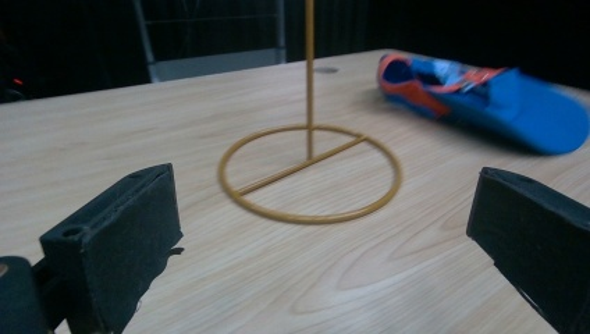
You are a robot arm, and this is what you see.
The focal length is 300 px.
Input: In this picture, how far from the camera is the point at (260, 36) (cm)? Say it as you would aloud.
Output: Two hundred three centimetres.
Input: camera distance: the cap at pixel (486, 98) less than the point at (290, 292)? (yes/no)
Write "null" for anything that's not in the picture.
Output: No.
